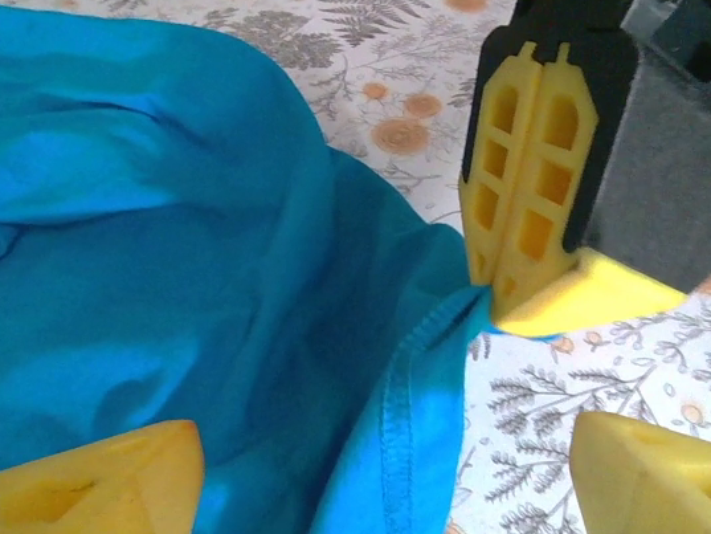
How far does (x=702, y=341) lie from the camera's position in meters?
0.261

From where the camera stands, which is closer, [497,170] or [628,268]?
[628,268]

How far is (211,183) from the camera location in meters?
0.294

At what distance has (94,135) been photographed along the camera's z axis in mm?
295

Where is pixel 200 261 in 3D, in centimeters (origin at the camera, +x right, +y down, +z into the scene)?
(-7.9, -0.3, 26.8)

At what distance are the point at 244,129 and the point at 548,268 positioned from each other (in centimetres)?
26.2

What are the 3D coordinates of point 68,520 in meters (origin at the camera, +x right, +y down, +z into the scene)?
(-0.034, 0.030, 0.063)

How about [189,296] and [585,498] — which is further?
[189,296]

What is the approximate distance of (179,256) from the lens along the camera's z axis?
26.9 centimetres

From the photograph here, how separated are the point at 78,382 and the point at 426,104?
0.292m

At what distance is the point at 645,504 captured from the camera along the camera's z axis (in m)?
0.068

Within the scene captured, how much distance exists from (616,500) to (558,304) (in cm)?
4.2

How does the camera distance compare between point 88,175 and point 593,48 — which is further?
point 88,175

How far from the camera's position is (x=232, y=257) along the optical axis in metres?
0.270

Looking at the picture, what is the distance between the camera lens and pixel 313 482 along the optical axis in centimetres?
18.2

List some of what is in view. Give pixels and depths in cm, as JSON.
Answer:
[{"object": "worktop", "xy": [637, 373], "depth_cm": 25.0}, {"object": "inside-out t-shirt", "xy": [147, 267], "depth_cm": 26.5}]

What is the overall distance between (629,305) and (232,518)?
0.142 m

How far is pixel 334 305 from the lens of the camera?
0.248 m
